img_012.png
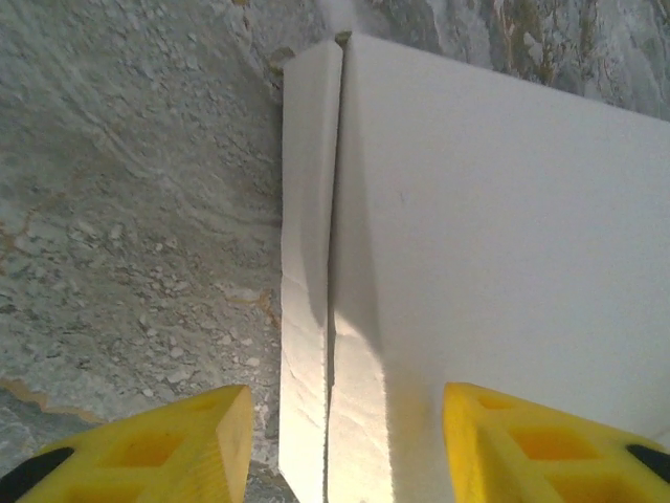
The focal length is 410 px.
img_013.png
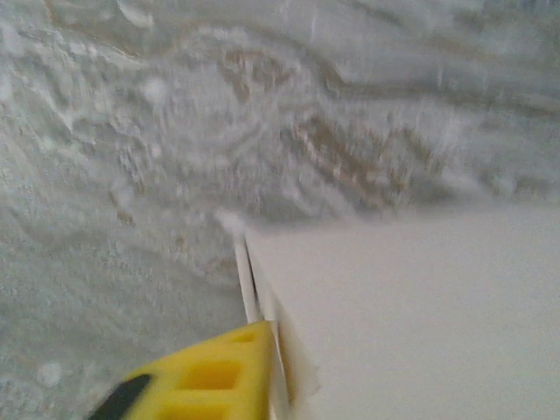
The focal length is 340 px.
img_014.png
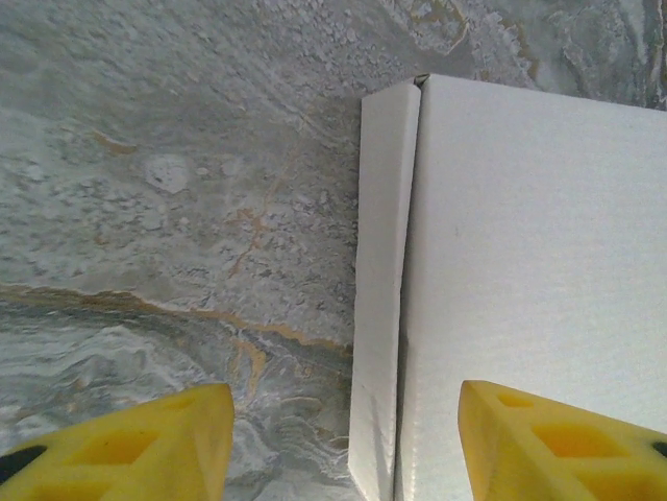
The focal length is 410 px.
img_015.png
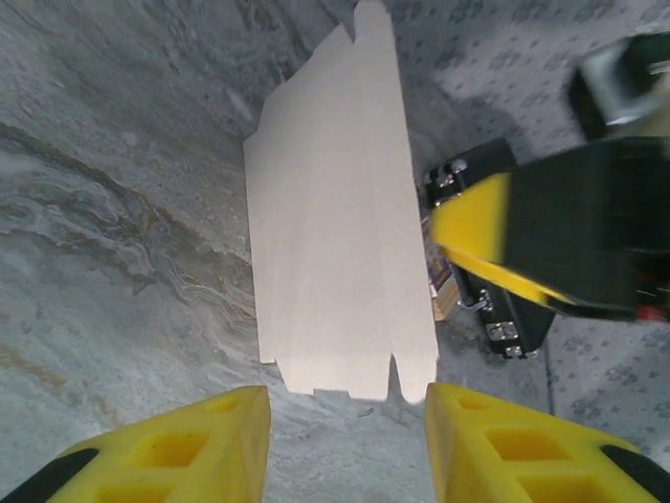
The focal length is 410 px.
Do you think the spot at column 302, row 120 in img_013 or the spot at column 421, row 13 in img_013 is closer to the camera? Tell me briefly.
I'd say the spot at column 302, row 120 in img_013.
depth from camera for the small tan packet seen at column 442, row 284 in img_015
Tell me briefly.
Maybe 52.7 cm.
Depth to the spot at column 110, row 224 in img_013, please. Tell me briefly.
About 19.0 cm.
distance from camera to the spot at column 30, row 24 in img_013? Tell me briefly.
23.2 cm, roughly.
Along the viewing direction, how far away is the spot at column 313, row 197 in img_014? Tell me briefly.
It's about 12.5 cm away.
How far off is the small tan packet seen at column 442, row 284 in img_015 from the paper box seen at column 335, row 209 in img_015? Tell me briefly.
Roughly 30.2 cm in a straight line.
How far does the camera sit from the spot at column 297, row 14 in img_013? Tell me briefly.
Estimated at 27.3 cm.
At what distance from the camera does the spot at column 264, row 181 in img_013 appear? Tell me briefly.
It's about 21.4 cm away.
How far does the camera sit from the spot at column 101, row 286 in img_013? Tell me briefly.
The spot at column 101, row 286 in img_013 sits about 17.7 cm away.
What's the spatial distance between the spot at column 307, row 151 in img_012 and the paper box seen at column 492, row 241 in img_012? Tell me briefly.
approx 6.0 cm
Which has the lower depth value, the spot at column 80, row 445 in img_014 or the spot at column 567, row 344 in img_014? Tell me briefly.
The spot at column 80, row 445 in img_014 is nearer.
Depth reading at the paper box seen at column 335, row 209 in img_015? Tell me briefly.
Around 26.5 cm.
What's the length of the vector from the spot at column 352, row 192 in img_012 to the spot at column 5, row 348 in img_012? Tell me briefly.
Roughly 9.0 cm in a straight line.
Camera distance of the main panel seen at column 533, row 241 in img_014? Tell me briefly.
Somewhere near 12.1 cm.
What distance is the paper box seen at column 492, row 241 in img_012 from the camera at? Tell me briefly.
That's 12.1 cm.
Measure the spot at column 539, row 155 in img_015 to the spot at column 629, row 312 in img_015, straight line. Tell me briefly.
~80.1 cm
